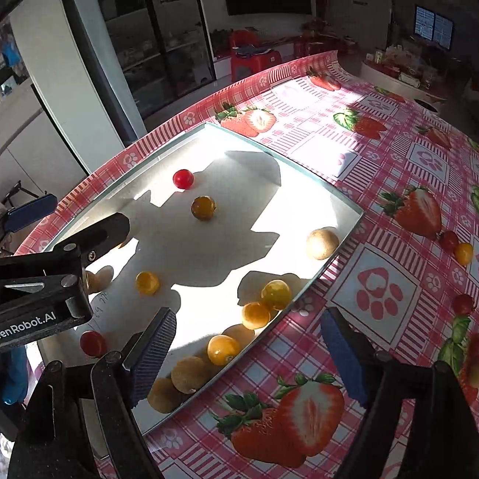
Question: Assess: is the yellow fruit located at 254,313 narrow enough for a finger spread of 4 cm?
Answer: yes

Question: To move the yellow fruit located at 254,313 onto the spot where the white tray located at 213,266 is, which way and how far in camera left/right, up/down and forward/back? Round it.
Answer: 3 cm left / 3 cm up / 3 cm forward

